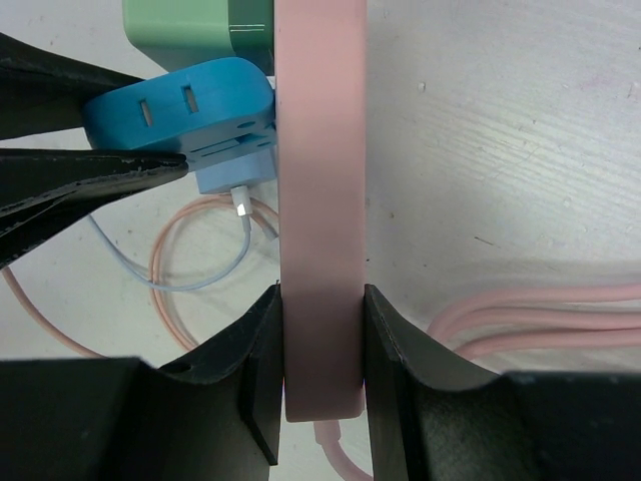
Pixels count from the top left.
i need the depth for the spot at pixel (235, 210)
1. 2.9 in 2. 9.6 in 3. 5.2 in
2
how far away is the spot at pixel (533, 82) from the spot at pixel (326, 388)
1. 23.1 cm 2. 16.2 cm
2
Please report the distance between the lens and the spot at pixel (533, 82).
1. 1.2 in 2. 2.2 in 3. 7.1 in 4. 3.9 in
3
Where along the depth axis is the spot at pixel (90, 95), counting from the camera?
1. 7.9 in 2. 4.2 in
2
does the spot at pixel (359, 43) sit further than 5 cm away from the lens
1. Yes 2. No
1
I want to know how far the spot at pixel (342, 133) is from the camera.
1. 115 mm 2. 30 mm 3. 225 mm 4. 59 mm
1
